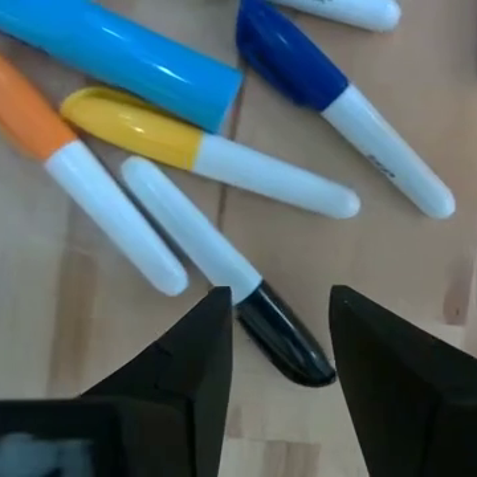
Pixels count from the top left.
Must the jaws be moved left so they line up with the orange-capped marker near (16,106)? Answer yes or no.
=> yes
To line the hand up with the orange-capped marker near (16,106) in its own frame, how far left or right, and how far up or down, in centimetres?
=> To center the orange-capped marker near (16,106) on the tool axis, the gripper moves 7.1 cm to the left and 4.8 cm up.
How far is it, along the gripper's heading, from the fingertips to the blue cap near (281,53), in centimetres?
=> In the pointing direction, the distance still to close between the jaws and the blue cap near (281,53) is 3.6 cm.
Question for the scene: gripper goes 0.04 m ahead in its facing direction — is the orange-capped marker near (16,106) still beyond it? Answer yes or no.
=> no
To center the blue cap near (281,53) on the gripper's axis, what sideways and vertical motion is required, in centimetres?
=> The sideways and vertical offset from the gripper's axis to the blue cap near (281,53) is 0.1 cm to the left and 6.2 cm up.
